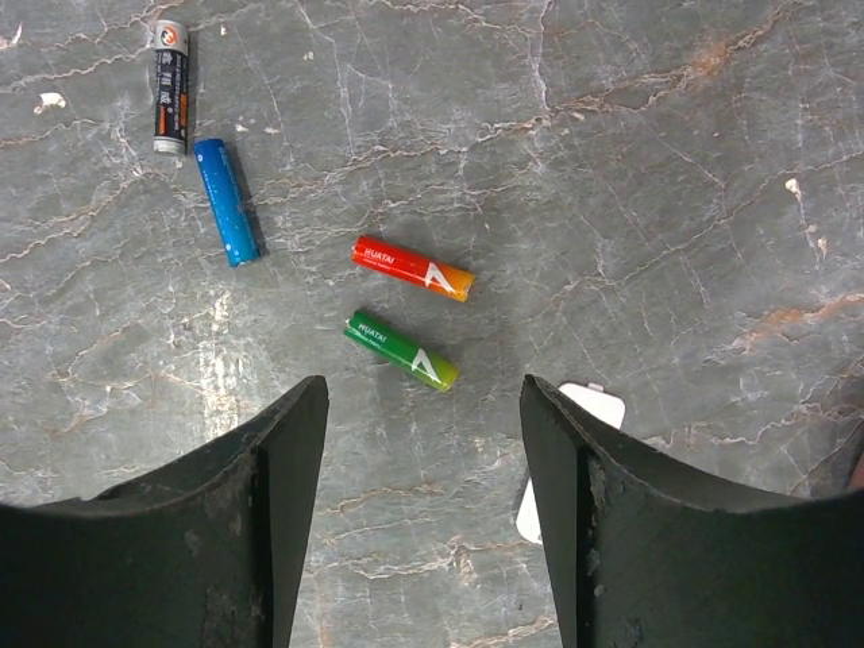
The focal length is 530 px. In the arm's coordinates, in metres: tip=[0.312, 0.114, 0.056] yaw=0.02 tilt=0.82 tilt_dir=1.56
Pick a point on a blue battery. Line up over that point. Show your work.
Blue battery: at (211, 154)
Spot straight below the gripper: (418, 370)
Offset right in the image ~ -0.069 m
Offset up in the image ~ 0.074 m
Image right, in the arm's axes = (cos(yaw), sin(yaw)) = (cos(0.02), sin(0.02)) = (1.000, 0.020)
Image up, in the arm's axes = (-sin(yaw), cos(yaw)) = (-0.020, 1.000)
Move = offset right * image right + offset up * image up = -0.069 * (1.000, 0.020) + 0.074 * (-0.020, 1.000) = (-0.070, 0.073) m
New position = tip + move = (0.312, 0.114) + (-0.070, 0.073) = (0.242, 0.187) m
Distance to move = sqrt((-0.070)**2 + 0.073**2) = 0.101 m
Lined up to begin with (within 0.02 m)? 0.101 >= 0.02, so no
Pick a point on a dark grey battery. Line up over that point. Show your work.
Dark grey battery: at (172, 37)
Spot straight below the gripper: (418, 370)
Offset right in the image ~ -0.080 m
Offset up in the image ~ 0.112 m
Image right, in the arm's axes = (cos(yaw), sin(yaw)) = (cos(0.02), sin(0.02)) = (1.000, 0.020)
Image up, in the arm's axes = (-sin(yaw), cos(yaw)) = (-0.020, 1.000)
Move = offset right * image right + offset up * image up = -0.080 * (1.000, 0.020) + 0.112 * (-0.020, 1.000) = (-0.082, 0.110) m
New position = tip + move = (0.312, 0.114) + (-0.082, 0.110) = (0.230, 0.224) m
Distance to move = sqrt((-0.082)**2 + 0.110**2) = 0.137 m
Lined up to begin with (within 0.02 m)? 0.137 >= 0.02, so no
